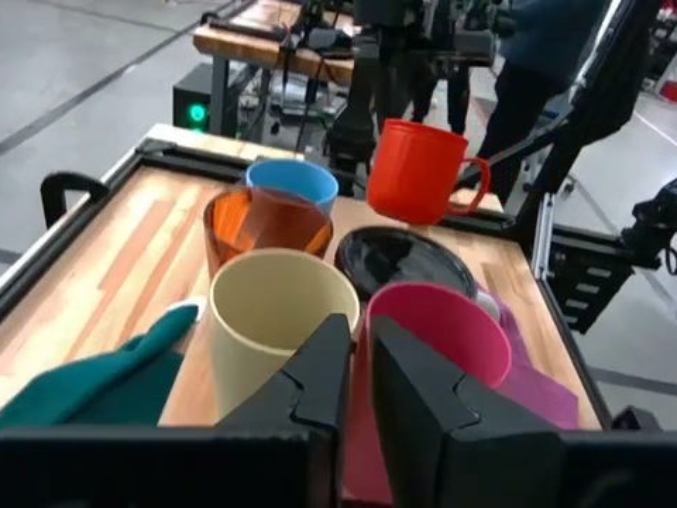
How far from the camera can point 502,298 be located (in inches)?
29.22

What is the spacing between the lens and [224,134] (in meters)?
2.170

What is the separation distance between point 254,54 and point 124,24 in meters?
3.525

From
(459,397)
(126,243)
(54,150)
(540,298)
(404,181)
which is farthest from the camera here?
(54,150)

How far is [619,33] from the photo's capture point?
676mm

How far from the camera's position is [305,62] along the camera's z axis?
1.671m

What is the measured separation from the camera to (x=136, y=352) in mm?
449

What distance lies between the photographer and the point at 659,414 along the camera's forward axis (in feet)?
5.934

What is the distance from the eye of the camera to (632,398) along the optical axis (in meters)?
1.844

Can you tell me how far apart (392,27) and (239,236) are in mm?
271

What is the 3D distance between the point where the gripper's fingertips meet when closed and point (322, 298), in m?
0.150

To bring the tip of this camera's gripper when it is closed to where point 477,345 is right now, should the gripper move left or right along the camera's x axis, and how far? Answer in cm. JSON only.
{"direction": "right", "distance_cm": 6.9}

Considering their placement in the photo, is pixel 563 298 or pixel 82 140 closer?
pixel 563 298

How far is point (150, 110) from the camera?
3007 millimetres

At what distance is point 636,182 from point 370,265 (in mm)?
4068

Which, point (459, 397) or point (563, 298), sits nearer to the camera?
point (459, 397)

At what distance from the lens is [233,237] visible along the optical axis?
34.0cm

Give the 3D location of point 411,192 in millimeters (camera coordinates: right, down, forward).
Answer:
(66, -56, 421)

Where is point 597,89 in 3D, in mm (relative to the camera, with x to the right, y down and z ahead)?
(401, -255, 720)

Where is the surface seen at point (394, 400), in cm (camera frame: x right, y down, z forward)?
(1.0, 2.5, 8.0)

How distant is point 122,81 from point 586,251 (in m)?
3.401

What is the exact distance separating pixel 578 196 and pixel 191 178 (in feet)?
9.958

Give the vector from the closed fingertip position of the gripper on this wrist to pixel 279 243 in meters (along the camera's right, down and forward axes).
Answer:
(-0.051, -0.028, 0.236)

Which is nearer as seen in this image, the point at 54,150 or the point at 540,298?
the point at 540,298

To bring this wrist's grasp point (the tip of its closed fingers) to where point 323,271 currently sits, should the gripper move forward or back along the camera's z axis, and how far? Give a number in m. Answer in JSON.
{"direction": "forward", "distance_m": 0.146}

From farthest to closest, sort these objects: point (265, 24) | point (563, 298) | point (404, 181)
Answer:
point (265, 24) > point (563, 298) > point (404, 181)

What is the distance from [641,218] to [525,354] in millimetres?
453
